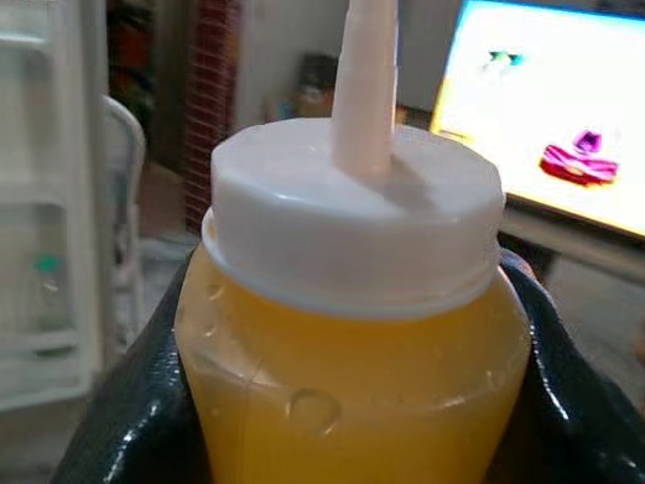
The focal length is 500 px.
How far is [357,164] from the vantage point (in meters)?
0.061

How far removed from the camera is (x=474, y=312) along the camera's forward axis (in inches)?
2.46

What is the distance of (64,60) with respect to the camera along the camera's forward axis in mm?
653

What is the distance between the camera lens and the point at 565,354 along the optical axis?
62 millimetres

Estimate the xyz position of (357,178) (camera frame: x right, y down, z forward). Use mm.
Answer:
(4, -8, 61)

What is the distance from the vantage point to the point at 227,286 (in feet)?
0.200

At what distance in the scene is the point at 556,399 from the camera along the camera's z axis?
5.9 centimetres

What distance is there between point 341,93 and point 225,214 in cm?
2.1

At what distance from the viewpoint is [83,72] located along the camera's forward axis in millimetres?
672

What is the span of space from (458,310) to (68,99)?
0.792 metres

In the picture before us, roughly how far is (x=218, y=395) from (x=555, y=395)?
0.127 ft

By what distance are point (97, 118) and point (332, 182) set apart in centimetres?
81.0

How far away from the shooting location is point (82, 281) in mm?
826

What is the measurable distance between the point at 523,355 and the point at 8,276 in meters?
0.927

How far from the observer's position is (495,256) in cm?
6.5

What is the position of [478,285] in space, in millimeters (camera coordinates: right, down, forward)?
(19, 5, 62)

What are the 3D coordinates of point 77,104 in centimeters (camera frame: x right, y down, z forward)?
(-36.6, -20.5, 73.5)
